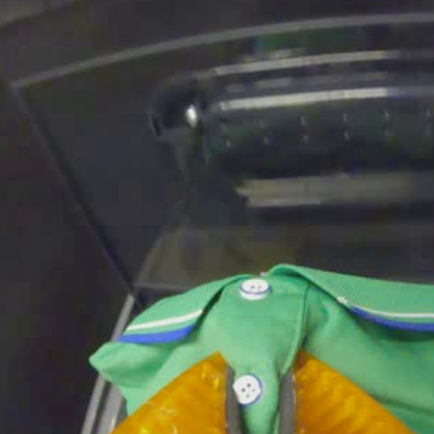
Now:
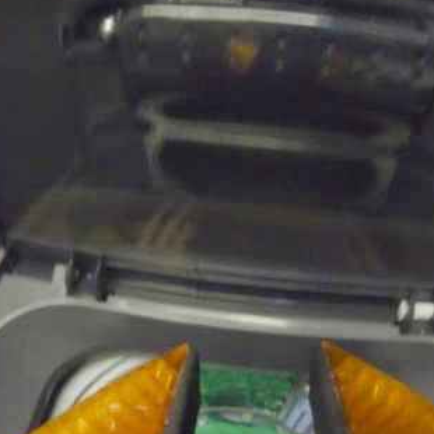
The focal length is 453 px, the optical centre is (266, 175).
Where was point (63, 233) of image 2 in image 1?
[181, 276]
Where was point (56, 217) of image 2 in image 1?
[172, 263]
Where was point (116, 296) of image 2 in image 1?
hidden
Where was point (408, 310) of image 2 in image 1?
out of view
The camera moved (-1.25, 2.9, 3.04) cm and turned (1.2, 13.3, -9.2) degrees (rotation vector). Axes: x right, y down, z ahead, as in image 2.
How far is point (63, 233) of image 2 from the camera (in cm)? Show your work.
Match in image 1: (181, 276)
Lens distortion: too large to triangulate
Depth ≈ 26.7 cm
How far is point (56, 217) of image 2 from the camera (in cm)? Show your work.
Match in image 1: (172, 263)
Lens distortion: too large to triangulate
Depth ≈ 26.1 cm
